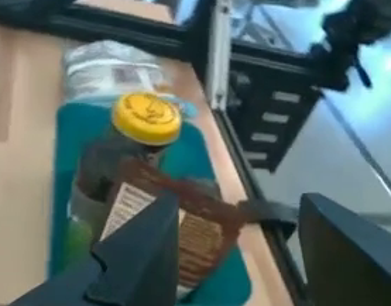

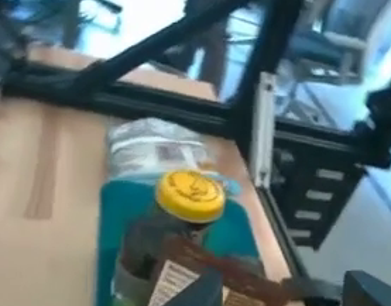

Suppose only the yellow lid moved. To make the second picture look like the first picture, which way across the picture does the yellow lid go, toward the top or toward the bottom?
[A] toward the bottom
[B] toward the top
B
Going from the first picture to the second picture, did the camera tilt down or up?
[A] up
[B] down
A
